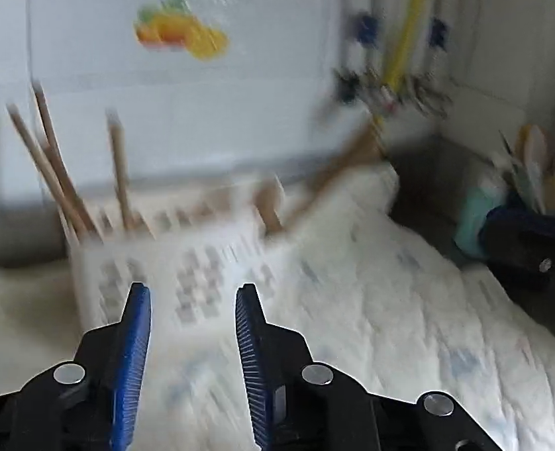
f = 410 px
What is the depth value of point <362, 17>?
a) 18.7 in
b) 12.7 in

a) 18.7 in

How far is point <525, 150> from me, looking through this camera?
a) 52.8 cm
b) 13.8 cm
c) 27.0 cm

a) 52.8 cm

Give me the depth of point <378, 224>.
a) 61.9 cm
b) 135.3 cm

a) 61.9 cm

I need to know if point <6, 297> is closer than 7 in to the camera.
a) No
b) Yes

a) No

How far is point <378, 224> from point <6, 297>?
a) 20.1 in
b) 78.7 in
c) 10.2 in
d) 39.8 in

a) 20.1 in

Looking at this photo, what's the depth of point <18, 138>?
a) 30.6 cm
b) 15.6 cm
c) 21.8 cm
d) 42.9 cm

a) 30.6 cm

